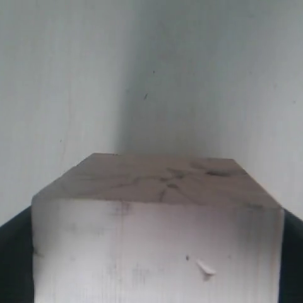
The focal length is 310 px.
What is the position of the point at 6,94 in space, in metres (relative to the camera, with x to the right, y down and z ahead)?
(-0.105, -0.042, 0.228)

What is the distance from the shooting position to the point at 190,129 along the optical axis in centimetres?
20.8

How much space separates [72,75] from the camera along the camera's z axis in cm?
22.2

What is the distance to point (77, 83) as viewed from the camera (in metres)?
0.22

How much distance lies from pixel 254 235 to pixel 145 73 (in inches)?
6.00

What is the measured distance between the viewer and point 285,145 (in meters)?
0.20

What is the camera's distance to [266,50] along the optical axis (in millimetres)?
205

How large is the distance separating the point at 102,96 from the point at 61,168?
0.192 ft

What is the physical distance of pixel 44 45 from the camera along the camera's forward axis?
0.23 m

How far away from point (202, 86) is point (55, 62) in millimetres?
107

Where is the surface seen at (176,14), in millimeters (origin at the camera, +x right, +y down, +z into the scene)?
(17, -96, 215)

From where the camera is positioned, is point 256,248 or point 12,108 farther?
point 12,108

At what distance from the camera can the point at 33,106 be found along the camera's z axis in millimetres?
224

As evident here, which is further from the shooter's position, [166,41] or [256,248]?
[166,41]

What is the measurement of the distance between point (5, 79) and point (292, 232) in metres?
0.21

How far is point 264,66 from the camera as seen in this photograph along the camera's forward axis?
20.5 cm
